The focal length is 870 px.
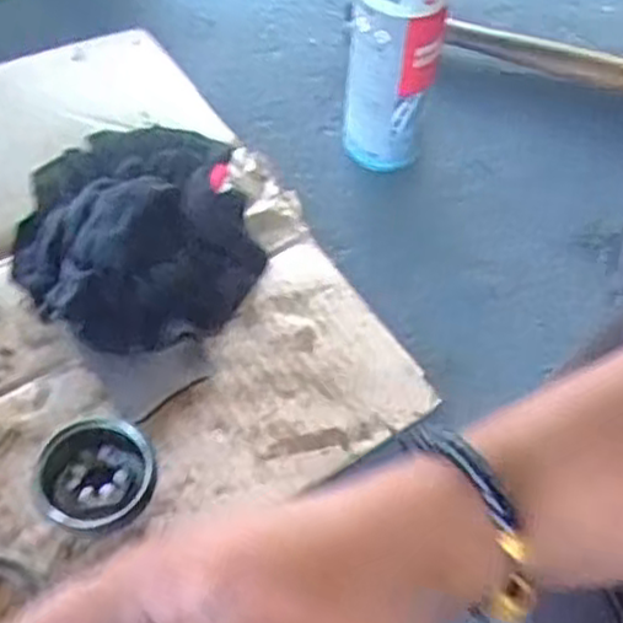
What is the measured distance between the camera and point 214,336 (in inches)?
24.17

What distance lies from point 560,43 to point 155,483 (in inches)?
20.54

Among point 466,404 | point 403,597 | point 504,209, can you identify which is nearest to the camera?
point 403,597

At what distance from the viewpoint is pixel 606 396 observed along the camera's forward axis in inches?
9.90

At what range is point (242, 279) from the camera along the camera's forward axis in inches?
25.05

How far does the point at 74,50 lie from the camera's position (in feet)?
2.440

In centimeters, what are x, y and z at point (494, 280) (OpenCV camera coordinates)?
(14.0, -2.3, 66.0)

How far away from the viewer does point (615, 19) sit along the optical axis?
79.1cm

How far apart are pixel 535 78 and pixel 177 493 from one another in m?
0.458

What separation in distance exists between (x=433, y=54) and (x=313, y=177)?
0.146 m

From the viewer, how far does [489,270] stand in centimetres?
66.3

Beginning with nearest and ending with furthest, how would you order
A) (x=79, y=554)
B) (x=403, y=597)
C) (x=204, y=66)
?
(x=403, y=597), (x=79, y=554), (x=204, y=66)

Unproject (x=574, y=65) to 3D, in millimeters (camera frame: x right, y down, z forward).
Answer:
(228, -213, 748)

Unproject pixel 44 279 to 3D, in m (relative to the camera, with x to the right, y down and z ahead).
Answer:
(-0.189, -0.022, 0.626)

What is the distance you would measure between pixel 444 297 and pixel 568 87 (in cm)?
23.4

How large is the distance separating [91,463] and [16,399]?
0.085m

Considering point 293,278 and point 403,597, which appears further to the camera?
point 293,278

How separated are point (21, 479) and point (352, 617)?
402mm

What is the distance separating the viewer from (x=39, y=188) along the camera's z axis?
66.5cm

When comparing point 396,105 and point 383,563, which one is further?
point 396,105

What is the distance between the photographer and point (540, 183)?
0.695 metres

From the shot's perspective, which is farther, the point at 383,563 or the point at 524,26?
the point at 524,26

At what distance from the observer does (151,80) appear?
0.739 metres
